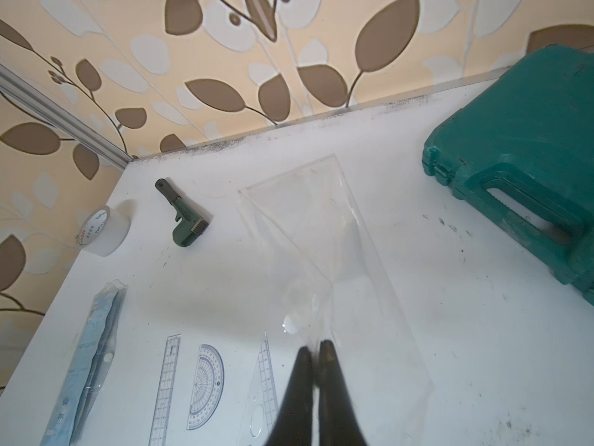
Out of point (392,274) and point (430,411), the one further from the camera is point (392,274).
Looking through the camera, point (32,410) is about 46.7 cm away.
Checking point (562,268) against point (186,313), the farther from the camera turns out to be point (186,313).
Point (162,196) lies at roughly 58.4 cm from the camera.
